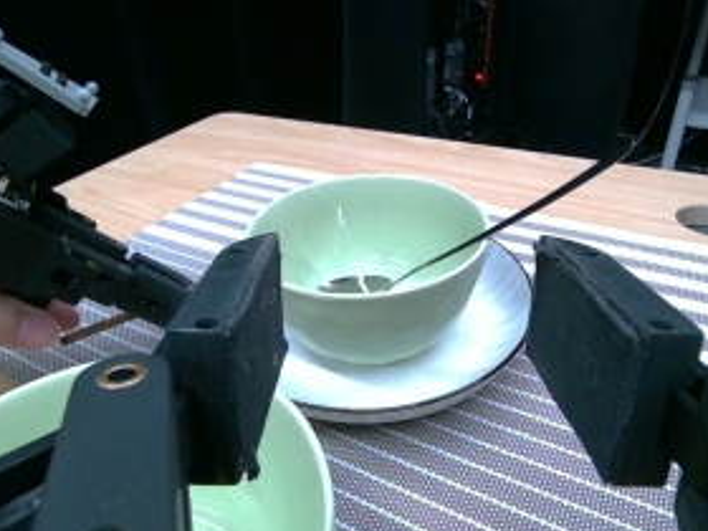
Comparing how far the point at (461, 514) and the point at (130, 46) are from the camera, the nearer is the point at (461, 514).
Measured from the camera, the point at (281, 145) is 58.1 cm away.
Seen from the camera, the point at (689, 297) lies at a depth of 32.3 cm.
Of the point at (127, 180) and the point at (481, 408), the one farther from the camera is the point at (127, 180).
From the look of it, the point at (656, 84) is 175.8 cm from the camera.
